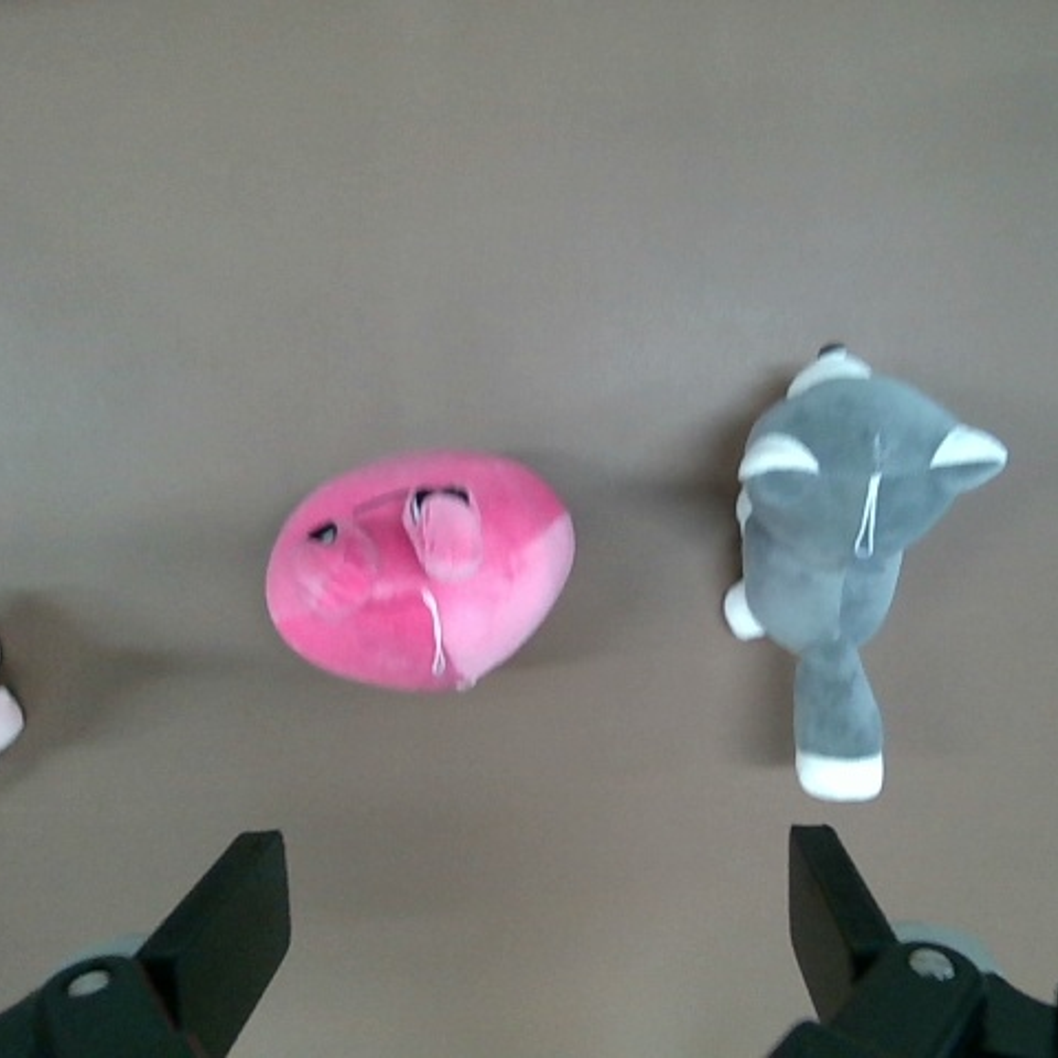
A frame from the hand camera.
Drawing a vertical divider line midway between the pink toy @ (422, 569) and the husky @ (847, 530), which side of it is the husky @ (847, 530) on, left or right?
right

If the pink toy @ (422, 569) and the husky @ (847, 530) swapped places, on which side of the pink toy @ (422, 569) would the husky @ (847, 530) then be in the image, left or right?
left

